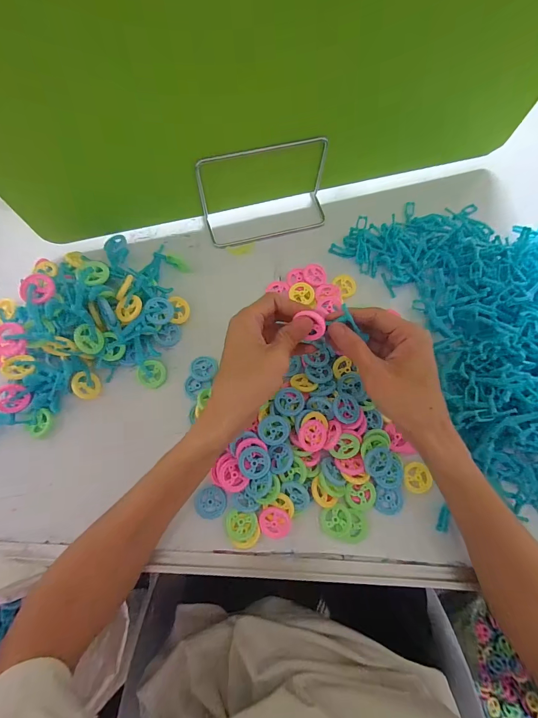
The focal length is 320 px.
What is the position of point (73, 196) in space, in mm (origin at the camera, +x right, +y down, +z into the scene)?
(-221, -184, 366)

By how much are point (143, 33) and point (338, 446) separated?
51.4 centimetres

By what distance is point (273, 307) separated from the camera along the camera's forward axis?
11.16 inches

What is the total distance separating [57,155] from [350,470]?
446 millimetres

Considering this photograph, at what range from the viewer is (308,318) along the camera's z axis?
278mm

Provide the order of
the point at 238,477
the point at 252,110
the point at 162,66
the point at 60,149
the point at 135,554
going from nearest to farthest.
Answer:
the point at 135,554 → the point at 238,477 → the point at 60,149 → the point at 162,66 → the point at 252,110

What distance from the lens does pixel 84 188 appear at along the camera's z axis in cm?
37.4

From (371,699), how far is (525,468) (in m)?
0.256

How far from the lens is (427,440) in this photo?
250 mm

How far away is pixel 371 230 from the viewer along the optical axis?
40.4 cm

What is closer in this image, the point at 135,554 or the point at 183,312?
the point at 135,554

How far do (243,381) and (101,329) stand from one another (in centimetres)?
18.2

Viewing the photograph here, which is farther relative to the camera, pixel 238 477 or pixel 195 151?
pixel 195 151

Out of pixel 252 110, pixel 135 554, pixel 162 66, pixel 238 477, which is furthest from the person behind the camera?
pixel 252 110

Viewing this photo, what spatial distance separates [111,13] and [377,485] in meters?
0.577

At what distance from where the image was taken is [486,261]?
376 mm

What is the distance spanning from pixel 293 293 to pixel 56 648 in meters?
0.369

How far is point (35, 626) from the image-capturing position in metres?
0.237

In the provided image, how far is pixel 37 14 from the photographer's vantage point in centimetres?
31.2

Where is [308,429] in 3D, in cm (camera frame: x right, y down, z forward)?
(3.8, 6.8, 31.0)

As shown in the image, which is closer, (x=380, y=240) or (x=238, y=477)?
(x=238, y=477)

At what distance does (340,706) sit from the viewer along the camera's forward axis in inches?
11.02

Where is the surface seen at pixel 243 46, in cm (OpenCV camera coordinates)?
(-3.4, -40.5, 41.9)
